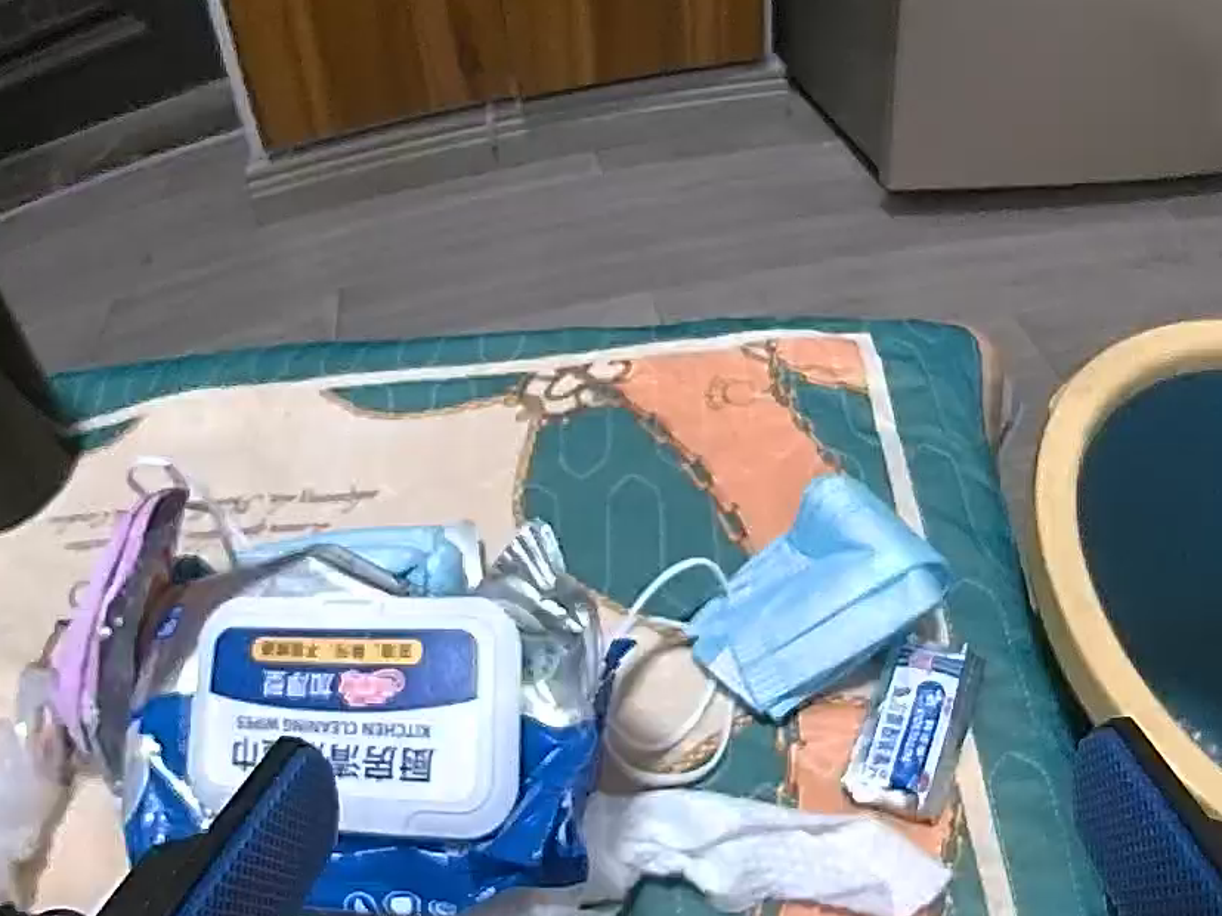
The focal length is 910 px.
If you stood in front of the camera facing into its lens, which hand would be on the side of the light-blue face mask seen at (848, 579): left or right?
Left
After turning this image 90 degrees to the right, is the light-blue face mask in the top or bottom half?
Bottom
